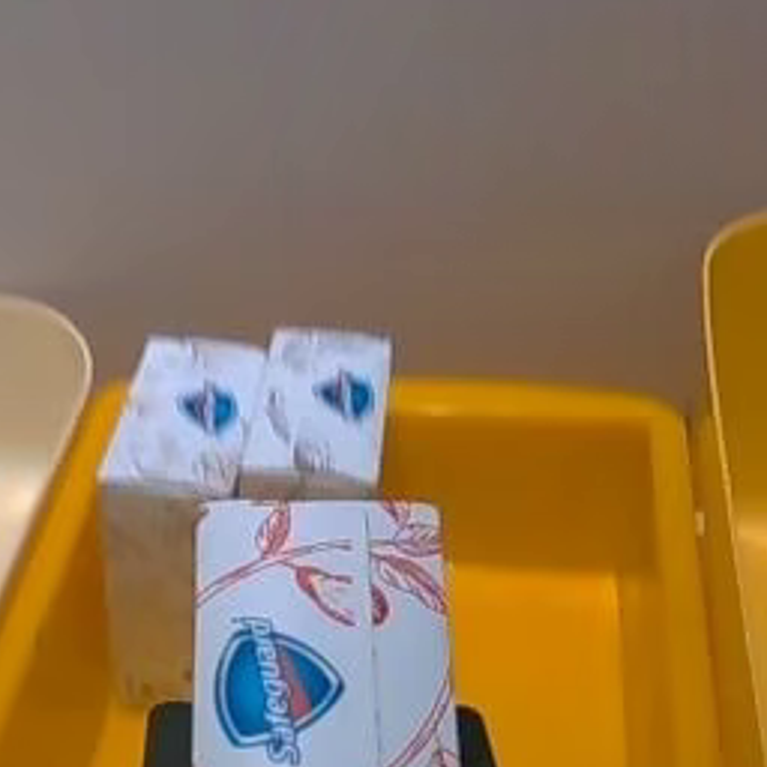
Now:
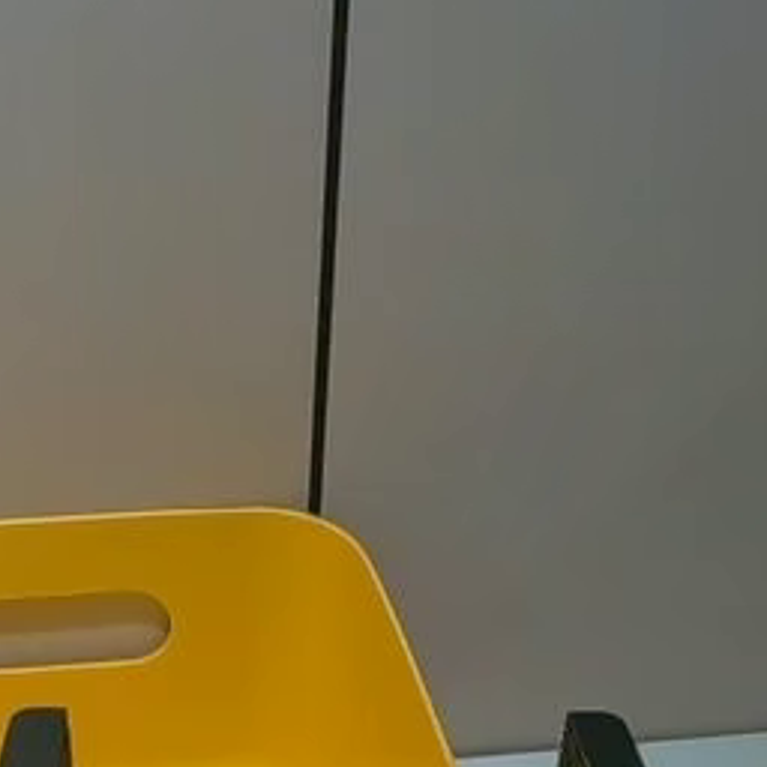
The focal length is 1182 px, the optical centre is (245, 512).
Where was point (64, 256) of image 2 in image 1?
out of view
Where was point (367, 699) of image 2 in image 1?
out of view
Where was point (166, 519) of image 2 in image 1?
out of view
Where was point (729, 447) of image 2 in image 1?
out of view
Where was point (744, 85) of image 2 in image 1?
out of view
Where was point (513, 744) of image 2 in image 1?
out of view
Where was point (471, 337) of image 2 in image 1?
out of view
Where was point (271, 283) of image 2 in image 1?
out of view
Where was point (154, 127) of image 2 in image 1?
out of view
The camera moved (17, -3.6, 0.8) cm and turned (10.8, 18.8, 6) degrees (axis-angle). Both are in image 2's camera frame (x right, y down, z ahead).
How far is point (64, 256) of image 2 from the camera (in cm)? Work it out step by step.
Same point in image 1: out of view, so can't triangulate
Depth by eye ≈ 32.7 cm
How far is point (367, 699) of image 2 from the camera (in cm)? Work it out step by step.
Same point in image 1: out of view, so can't triangulate
Depth by eye ≈ 36.0 cm
